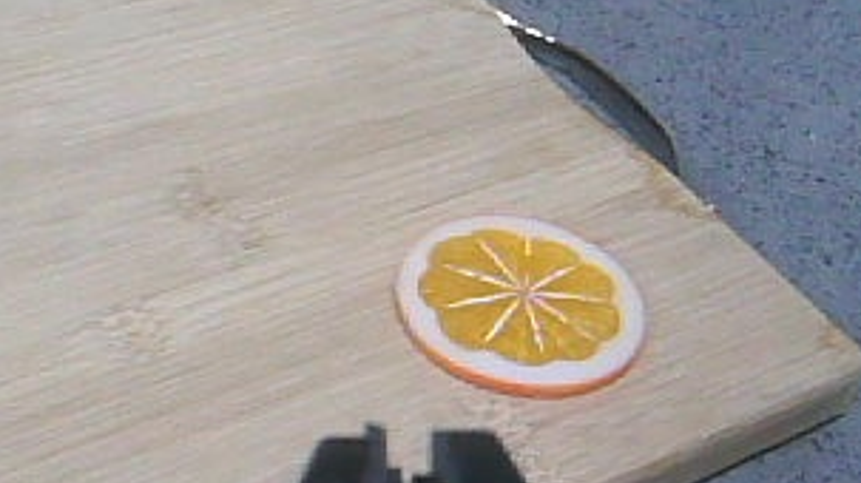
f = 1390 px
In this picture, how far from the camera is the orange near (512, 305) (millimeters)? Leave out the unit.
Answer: 323
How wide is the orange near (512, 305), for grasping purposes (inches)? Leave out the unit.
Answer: 2.3
